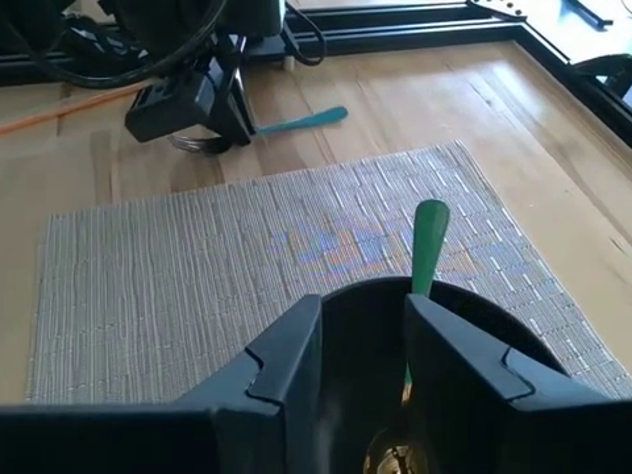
I want the one farther from the camera, the blue handle at pixel (302, 121) or the spot at pixel (630, 337).
The blue handle at pixel (302, 121)

How much distance lies between the spot at pixel (630, 337) and the blue handle at pixel (302, 121), point to point?
Around 320 mm

Depth reading at the spot at pixel (173, 40)?
Around 295 mm

Which lies at a shorter distance from the camera: the spot at pixel (19, 33) or the spot at pixel (436, 398)?
The spot at pixel (436, 398)

Looking at this photo, what's the depth of the spot at pixel (177, 224)?
Around 328 mm

So which is further, the spot at pixel (354, 403) or the spot at pixel (202, 65)?
The spot at pixel (202, 65)

